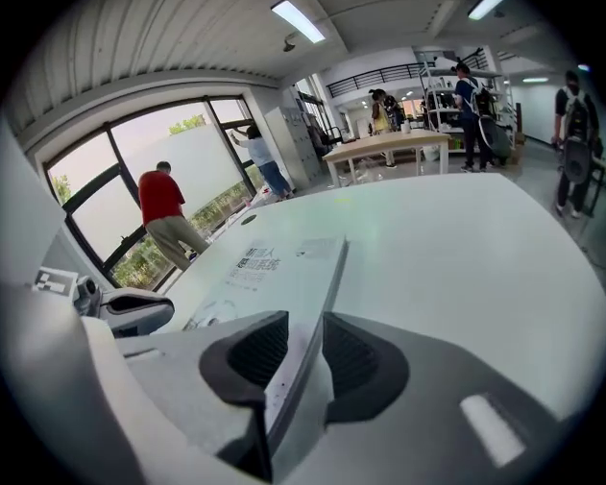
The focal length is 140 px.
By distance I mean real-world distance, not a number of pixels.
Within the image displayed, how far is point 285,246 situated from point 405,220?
0.628ft

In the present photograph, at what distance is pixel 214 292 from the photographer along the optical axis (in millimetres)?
206

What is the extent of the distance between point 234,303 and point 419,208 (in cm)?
30.9

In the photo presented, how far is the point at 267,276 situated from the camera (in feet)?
0.642

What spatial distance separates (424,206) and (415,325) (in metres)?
0.193

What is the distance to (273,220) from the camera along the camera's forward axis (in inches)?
14.38

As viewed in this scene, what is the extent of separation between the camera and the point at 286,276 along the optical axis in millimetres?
183

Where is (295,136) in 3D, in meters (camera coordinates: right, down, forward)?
(-0.164, -2.202, 2.609)

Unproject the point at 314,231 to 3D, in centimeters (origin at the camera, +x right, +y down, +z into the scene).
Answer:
(2.0, -1.9, 25.4)

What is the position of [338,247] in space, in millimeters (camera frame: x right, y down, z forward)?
(47, 6, 189)

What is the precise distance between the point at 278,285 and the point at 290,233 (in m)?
0.128

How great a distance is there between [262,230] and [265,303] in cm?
21.5

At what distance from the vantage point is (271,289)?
17.3 centimetres

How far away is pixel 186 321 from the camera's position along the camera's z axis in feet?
0.637

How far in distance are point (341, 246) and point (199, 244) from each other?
1.619 m

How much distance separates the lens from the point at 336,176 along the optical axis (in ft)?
3.883

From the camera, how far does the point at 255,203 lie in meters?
2.355

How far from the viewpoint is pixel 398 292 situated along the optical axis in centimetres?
12.2

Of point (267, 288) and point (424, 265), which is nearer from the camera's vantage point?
point (424, 265)

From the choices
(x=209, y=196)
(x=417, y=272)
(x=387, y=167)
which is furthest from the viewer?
(x=387, y=167)

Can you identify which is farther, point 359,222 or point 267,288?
point 359,222

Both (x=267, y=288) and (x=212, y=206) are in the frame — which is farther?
(x=212, y=206)

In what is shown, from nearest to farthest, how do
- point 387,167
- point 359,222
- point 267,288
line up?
point 267,288 → point 359,222 → point 387,167
